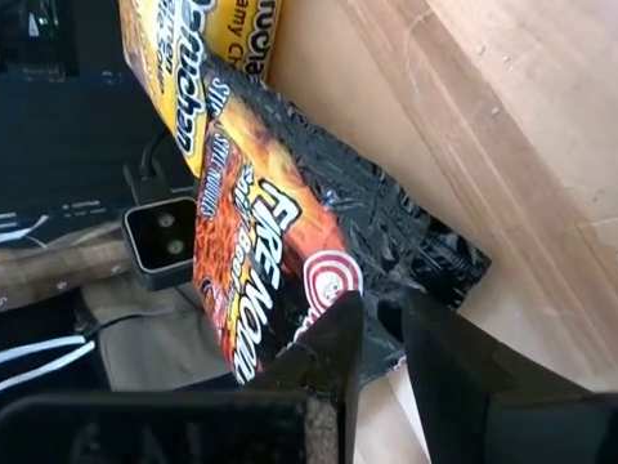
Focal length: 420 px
Compute the depth of the dark Fire Noodle packet near (286, 251) in camera coordinates. Give it in inches. Answer in JSON. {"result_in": 5.9}
How big is the depth gap between pixel (269, 289) and pixel (376, 317), in inches? Answer in JSON. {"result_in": 1.6}
The dark Fire Noodle packet near (286, 251) from pixel (146, 32), distance, in inches? Answer in JSON. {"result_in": 5.1}
